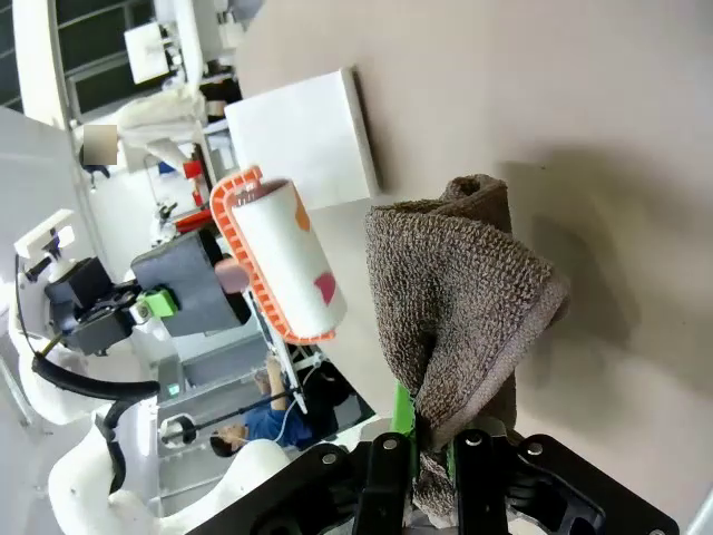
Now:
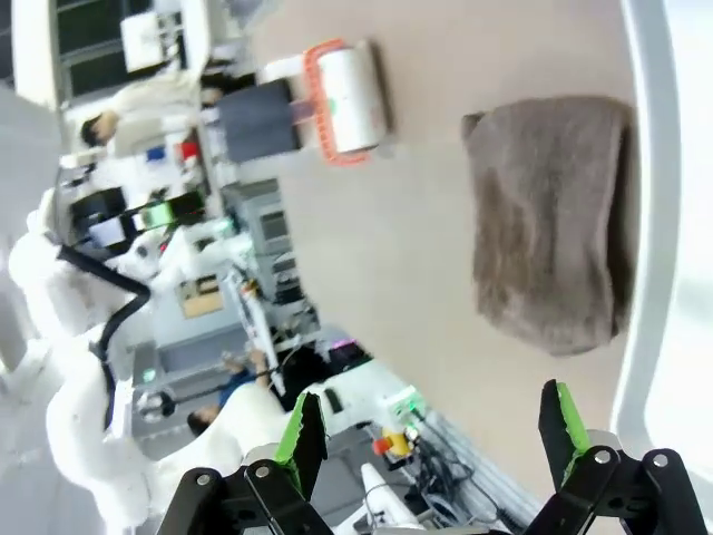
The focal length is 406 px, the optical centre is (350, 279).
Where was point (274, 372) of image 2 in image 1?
[295, 392]
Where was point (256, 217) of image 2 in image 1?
hidden
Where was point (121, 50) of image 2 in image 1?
[127, 62]
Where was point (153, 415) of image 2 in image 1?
[174, 442]
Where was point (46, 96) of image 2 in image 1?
[53, 114]
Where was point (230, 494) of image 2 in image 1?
on the gripper
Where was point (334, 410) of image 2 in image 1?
hidden
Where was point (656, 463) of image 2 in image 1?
on the gripper
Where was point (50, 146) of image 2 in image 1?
[61, 164]
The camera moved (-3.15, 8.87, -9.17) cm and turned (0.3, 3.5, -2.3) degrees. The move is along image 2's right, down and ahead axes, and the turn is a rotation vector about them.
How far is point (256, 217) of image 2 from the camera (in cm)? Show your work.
Match in image 1: hidden, so can't triangulate
Estimated depth ≈ 215.9 cm
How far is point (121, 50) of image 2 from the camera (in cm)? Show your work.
Match in image 1: (127, 62)
Lens distortion: too large to triangulate
Estimated depth ≈ 373.3 cm
